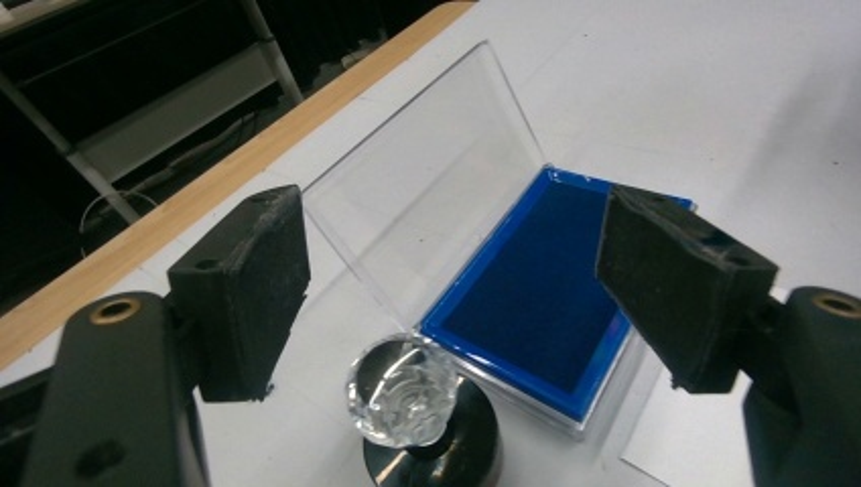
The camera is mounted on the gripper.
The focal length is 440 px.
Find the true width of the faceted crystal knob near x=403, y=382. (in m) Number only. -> 0.032
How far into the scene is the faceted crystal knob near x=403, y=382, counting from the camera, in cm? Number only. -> 12.9
